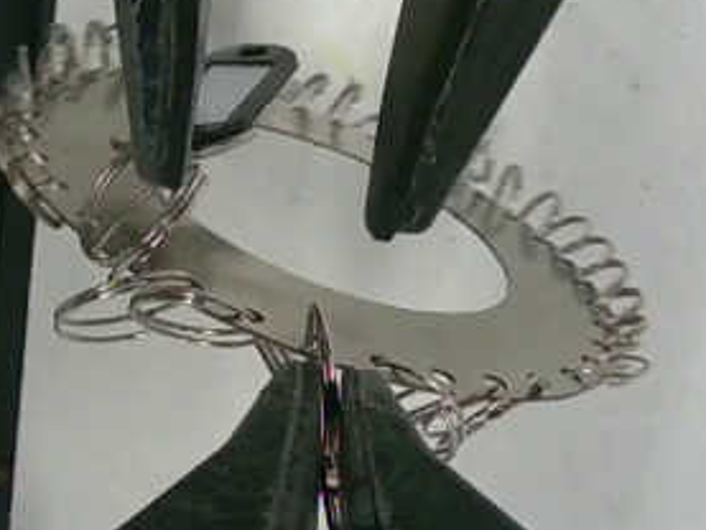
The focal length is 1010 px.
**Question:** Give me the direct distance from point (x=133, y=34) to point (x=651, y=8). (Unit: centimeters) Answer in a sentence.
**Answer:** The distance separating point (x=133, y=34) and point (x=651, y=8) is roughly 30 centimetres.

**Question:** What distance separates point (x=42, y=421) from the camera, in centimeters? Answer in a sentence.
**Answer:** Point (x=42, y=421) is at a depth of 41 centimetres.

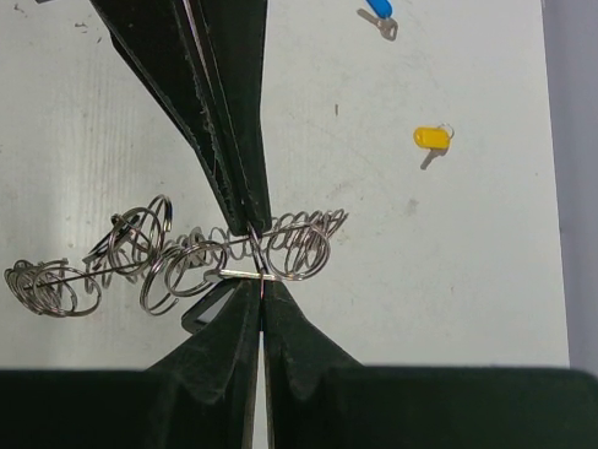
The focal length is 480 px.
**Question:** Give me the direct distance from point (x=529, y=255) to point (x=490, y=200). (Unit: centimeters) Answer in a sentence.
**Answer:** The distance separating point (x=529, y=255) and point (x=490, y=200) is roughly 9 centimetres.

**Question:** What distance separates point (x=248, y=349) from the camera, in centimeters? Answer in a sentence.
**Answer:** Point (x=248, y=349) is at a depth of 10 centimetres.

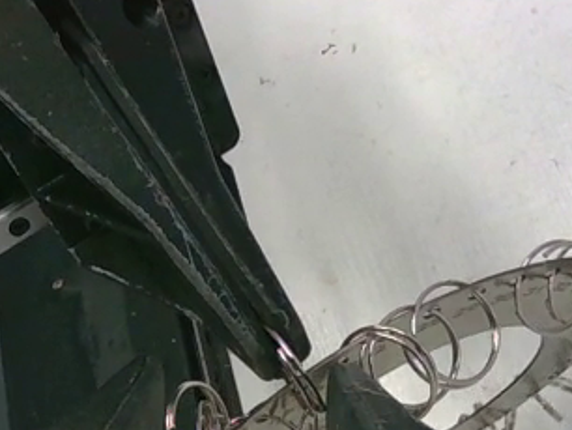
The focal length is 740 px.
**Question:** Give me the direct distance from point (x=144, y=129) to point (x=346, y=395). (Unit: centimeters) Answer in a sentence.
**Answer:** The distance separating point (x=144, y=129) and point (x=346, y=395) is roughly 7 centimetres.

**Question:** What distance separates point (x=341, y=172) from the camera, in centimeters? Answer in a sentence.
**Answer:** Point (x=341, y=172) is at a depth of 41 centimetres.

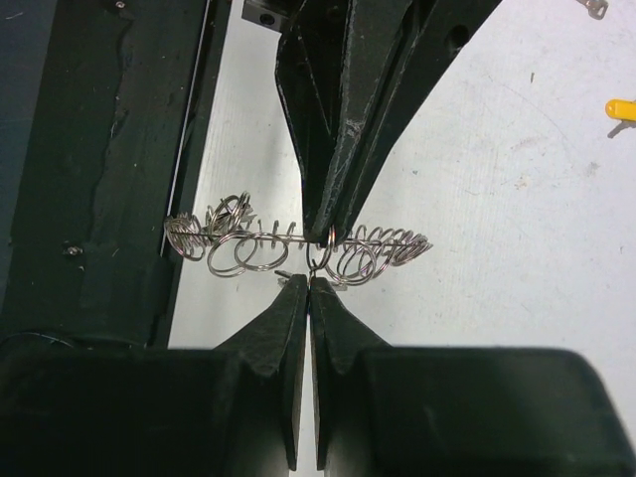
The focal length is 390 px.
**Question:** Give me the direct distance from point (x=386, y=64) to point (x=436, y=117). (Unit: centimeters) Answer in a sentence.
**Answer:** The distance separating point (x=386, y=64) and point (x=436, y=117) is roughly 34 centimetres.

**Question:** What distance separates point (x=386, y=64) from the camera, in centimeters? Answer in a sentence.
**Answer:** Point (x=386, y=64) is at a depth of 12 centimetres.

